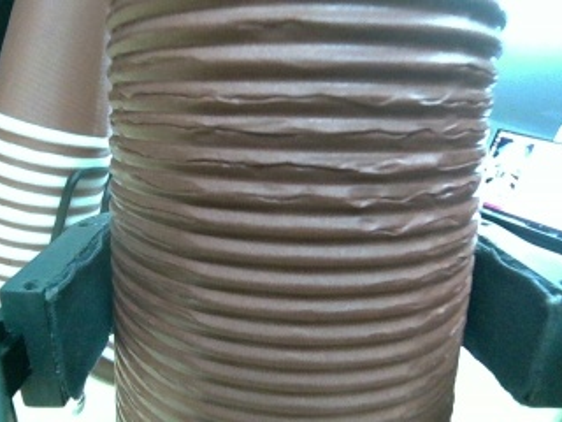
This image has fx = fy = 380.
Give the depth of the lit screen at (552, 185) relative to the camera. 172.1cm
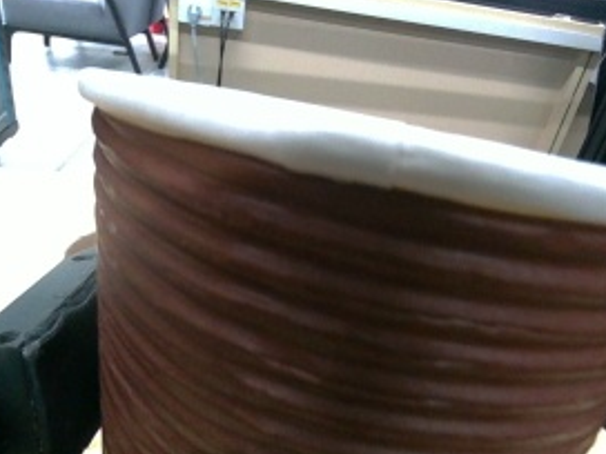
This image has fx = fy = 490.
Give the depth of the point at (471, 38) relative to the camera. 139.2cm
